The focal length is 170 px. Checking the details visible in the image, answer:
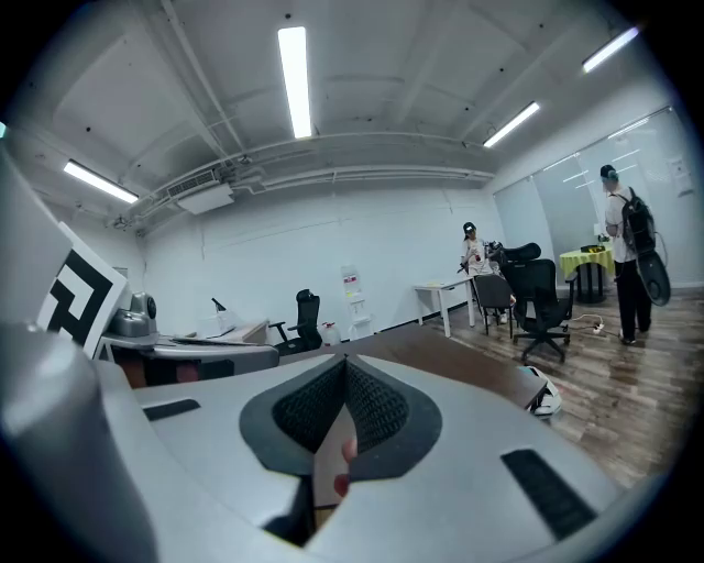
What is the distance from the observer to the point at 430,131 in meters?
2.52

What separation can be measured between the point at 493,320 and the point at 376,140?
3.56 m

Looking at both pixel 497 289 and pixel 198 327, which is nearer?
pixel 497 289

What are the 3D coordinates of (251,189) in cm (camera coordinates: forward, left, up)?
(216.2, 146.7, 131.6)

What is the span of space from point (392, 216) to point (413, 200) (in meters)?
0.61

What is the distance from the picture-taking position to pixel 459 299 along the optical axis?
2994 millimetres

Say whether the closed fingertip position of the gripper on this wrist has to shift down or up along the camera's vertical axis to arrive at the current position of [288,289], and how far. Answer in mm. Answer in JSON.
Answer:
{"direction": "down", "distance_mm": 162}

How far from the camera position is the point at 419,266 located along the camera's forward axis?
9.439 ft

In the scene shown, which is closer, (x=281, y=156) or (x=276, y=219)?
(x=281, y=156)

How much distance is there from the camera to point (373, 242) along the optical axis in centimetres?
279.6

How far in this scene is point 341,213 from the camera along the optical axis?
2.76 metres

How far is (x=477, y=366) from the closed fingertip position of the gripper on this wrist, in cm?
60.1

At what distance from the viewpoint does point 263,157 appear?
2061mm

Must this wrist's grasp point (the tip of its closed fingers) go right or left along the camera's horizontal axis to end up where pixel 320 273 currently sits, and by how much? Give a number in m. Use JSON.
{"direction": "left", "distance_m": 0.432}

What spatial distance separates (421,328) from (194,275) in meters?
3.51

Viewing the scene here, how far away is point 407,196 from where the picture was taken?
2965mm

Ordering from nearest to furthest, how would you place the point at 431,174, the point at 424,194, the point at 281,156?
the point at 281,156 → the point at 431,174 → the point at 424,194

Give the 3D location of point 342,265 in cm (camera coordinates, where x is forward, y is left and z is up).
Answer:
(269.7, 8.9, 17.4)

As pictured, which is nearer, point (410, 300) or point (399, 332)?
point (399, 332)

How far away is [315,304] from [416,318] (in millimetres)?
1859

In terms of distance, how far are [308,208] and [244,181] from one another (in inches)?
43.16

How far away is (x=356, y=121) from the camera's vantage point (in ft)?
7.35

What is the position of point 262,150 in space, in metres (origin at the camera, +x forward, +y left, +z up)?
(2.114, 1.368, 2.017)

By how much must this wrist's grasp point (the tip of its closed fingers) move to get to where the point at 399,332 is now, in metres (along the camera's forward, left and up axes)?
(0.792, -0.301, -0.268)

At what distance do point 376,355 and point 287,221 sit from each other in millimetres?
2579

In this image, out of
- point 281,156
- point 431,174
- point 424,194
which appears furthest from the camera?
point 424,194

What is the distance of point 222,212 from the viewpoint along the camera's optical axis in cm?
249.4
